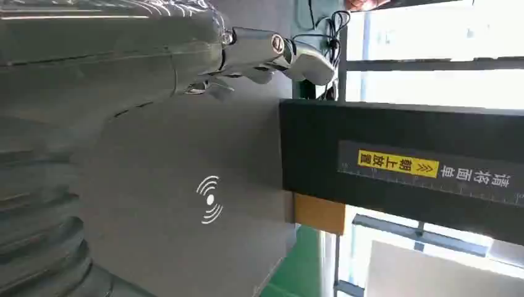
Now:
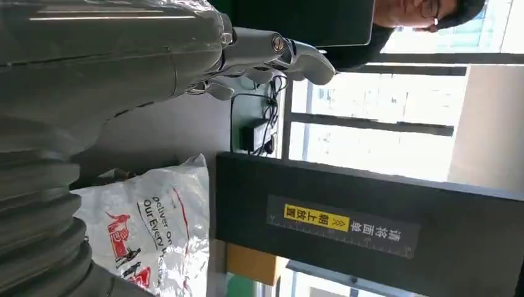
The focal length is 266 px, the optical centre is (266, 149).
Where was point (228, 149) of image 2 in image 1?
[290, 96]
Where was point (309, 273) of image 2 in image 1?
[372, 227]
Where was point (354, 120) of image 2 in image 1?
[420, 62]
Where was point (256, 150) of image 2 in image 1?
[318, 97]
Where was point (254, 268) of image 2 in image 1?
[323, 219]
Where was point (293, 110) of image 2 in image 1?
[348, 58]
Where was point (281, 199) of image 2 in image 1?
[354, 145]
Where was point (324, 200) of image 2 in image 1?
[406, 143]
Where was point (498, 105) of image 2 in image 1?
out of view
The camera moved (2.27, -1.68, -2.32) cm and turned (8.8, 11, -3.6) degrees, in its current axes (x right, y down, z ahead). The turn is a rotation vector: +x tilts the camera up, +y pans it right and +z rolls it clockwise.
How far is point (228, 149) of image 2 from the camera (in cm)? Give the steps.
Match in image 1: (290, 96)
Lens distortion: small
Corrected for the turn = (290, 96) rotated by (-8.8, -11, 3.6) degrees = (241, 138)
Shift in x = 241 - 228 = 13 px
Pixels from centre = 241 - 266 = -25 px
Depth = (focal length × move right - pixels from centre × move ahead) / shift = (266 × 2.27 - (-25) × (-2.32)) / 13 = (603.82 - 58) / 13 = 545.82 / 13 = 42.0 cm
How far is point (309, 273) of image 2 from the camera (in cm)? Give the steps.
Match in image 1: (372, 227)
Lens distortion: small
Corrected for the turn = (372, 227) rotated by (-8.8, -11, 3.6) degrees = (314, 273)
Shift in x = 314 - 309 = 5 px, too small to triangulate
Estimated depth ≈ 218.4 cm
